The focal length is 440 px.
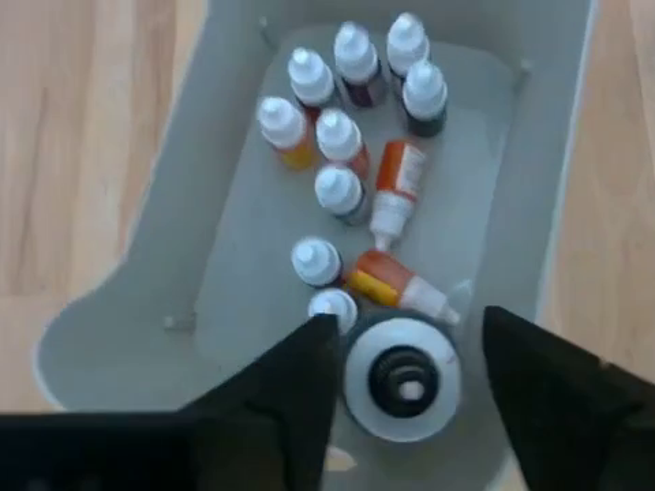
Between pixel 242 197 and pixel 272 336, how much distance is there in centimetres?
6.4

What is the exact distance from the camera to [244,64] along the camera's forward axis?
0.668 ft

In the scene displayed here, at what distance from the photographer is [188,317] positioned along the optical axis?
19.8 cm

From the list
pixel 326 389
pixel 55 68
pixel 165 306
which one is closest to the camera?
pixel 326 389

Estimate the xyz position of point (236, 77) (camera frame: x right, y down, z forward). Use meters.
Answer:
(-0.040, -0.075, 0.200)

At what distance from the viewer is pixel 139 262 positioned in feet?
0.565

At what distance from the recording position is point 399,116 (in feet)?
0.659

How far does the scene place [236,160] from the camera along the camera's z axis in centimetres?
20.9

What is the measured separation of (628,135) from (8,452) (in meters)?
0.225

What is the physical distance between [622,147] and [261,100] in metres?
0.167

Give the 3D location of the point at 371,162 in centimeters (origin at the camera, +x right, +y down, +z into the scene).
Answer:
(2.0, -3.7, 19.8)

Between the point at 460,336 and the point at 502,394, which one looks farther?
the point at 460,336

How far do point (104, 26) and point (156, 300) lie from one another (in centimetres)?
15.3

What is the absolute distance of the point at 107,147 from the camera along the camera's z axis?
0.225m

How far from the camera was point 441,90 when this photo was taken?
16.7 cm

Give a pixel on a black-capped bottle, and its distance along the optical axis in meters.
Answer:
[400,378], 0.137 meters

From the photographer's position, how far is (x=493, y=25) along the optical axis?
18.1cm

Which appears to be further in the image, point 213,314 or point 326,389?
point 213,314
